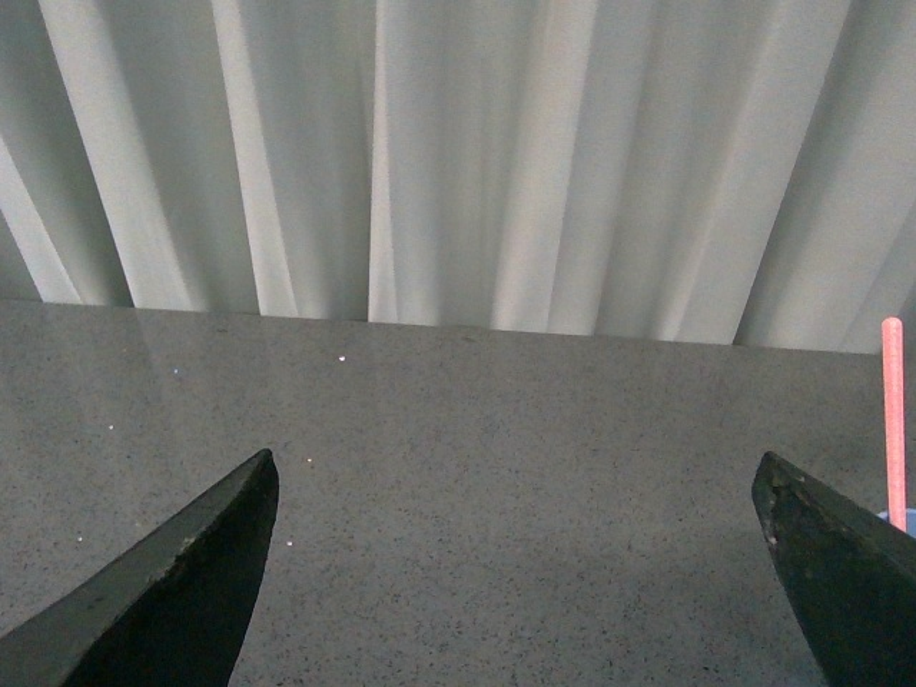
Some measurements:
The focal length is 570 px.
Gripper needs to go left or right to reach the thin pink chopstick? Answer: Right
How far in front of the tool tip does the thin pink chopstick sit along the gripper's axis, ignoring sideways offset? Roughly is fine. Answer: Roughly 7 inches
